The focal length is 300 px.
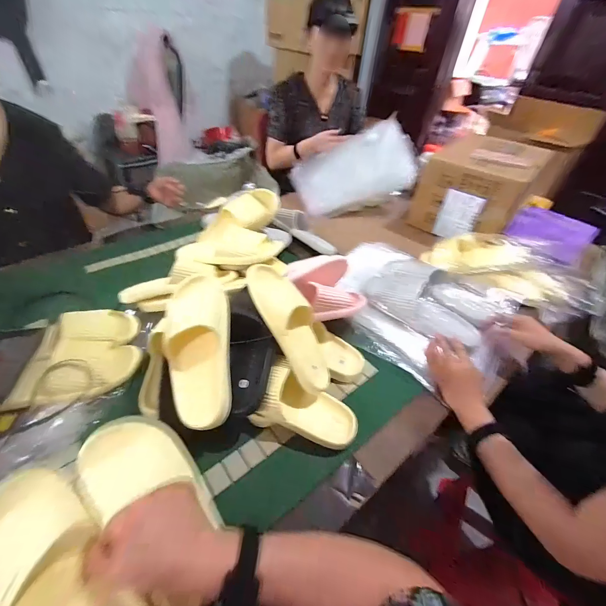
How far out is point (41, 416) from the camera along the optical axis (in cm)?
49.4

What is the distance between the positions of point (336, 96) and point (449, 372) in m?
1.250

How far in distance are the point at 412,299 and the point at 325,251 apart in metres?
0.309

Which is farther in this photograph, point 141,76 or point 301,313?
point 141,76

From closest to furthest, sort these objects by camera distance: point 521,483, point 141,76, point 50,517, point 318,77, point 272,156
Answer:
point 50,517 < point 521,483 < point 318,77 < point 272,156 < point 141,76

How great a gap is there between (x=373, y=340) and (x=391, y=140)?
0.764 metres

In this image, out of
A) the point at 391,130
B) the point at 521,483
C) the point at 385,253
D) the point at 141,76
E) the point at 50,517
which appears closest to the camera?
the point at 50,517

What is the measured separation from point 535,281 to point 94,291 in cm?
122.1

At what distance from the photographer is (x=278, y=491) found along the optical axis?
19.82 inches

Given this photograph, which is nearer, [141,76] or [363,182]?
[363,182]

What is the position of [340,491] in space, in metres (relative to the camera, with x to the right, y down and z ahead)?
(0.058, 0.296, 0.465)

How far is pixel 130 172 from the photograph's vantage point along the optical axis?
2042mm

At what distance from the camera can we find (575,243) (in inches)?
39.24

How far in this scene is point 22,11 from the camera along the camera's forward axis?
5.393 feet

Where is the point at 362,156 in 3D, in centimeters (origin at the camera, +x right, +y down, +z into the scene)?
(21.1, -52.0, 105.5)

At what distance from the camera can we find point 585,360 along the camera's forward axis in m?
0.600

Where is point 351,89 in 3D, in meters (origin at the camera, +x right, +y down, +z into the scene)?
(0.212, -0.926, 1.283)

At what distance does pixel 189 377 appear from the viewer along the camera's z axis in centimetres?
47.0

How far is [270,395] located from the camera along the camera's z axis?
495 millimetres

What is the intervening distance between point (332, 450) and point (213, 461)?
19.7 centimetres

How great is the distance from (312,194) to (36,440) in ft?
3.307

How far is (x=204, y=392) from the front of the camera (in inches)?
18.13

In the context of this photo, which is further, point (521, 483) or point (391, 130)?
point (391, 130)
